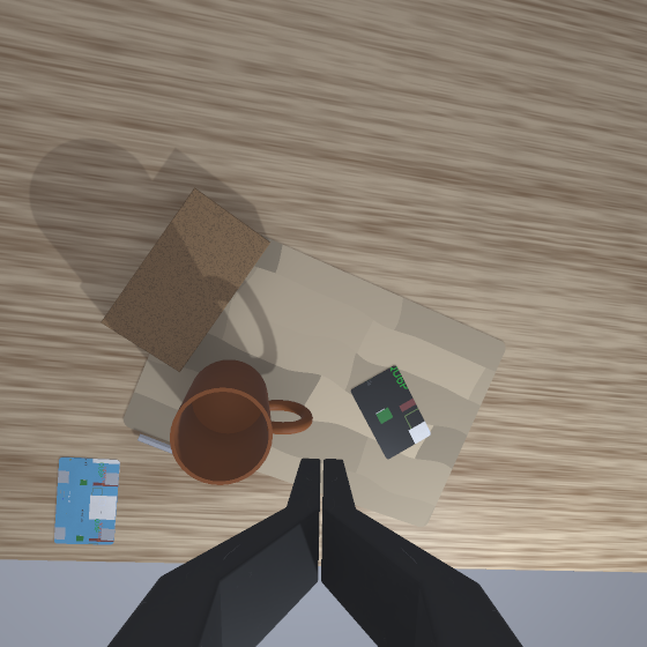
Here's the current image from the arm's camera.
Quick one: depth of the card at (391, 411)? 48.3 centimeters.
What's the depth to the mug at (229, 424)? 45.6 centimeters.
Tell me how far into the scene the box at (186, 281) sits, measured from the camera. 41.9 centimeters.
